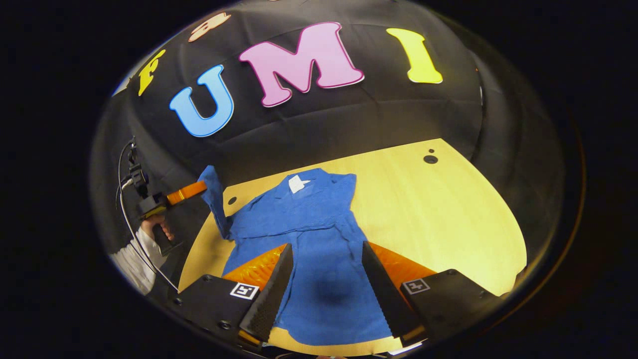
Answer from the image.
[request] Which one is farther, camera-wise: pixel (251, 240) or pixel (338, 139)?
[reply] Pixel (338, 139), I'd say.
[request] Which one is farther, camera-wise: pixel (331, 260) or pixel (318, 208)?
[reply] Pixel (318, 208), I'd say.
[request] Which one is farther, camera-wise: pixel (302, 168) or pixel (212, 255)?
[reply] Pixel (302, 168), I'd say.
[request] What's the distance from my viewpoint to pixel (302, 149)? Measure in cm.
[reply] It's 63.3cm away.
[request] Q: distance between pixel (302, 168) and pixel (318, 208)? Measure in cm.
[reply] 29.6cm or so.
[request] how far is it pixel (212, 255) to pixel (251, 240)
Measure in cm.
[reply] 21.0cm or so.
